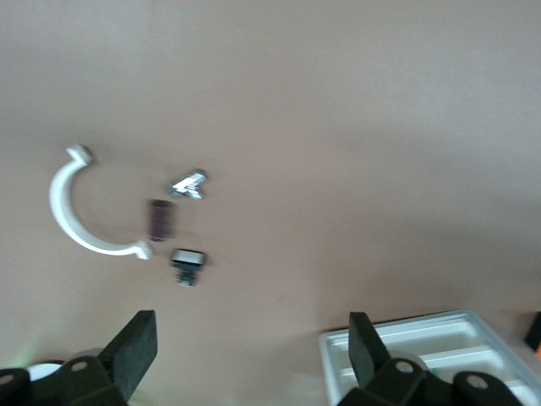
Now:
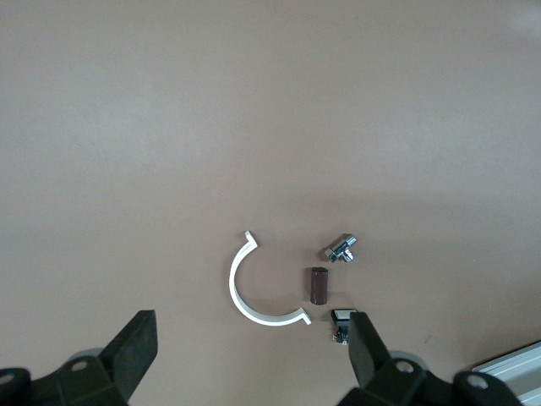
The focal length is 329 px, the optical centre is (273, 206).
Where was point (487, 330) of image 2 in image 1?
[349, 300]
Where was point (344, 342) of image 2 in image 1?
[186, 284]
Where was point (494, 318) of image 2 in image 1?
[358, 290]
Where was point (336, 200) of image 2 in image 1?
[187, 127]
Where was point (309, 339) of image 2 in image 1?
[150, 275]
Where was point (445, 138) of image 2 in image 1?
[335, 72]
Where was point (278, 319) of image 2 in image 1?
[115, 248]
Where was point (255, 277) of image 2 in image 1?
[90, 198]
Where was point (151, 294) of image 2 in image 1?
out of view
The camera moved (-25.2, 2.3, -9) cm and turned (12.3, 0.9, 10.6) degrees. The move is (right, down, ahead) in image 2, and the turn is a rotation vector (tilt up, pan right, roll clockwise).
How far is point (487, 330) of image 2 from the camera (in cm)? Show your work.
Same point in image 1: (349, 300)
Lens distortion: small
With the camera's turn undone = (349, 300) rotated by (-12.3, -0.9, -10.6) degrees = (374, 365)
Shift in x = 374 - 487 = -113 px
Pixels from centre = 374 - 273 = 101 px
Depth = (focal length · move right - pixels from centre · move ahead) / shift = (329 · (-25.2) - 101 · (-9)) / (-113) = (-8290.8 - (-909)) / (-113) = -7381.8 / (-113) = 65.3 cm
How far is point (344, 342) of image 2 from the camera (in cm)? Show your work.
Same point in image 1: (186, 284)
Lens distortion: small
With the camera's turn undone = (186, 284) rotated by (-12.3, -0.9, -10.6) degrees = (197, 381)
Shift in x = 197 - 344 = -147 px
Pixels from centre = 197 - 273 = -76 px
Depth = (focal length · move right - pixels from centre · move ahead) / shift = (329 · (-25.2) - (-76) · (-9)) / (-147) = (-8290.8 - 684) / (-147) = -8974.8 / (-147) = 61.1 cm
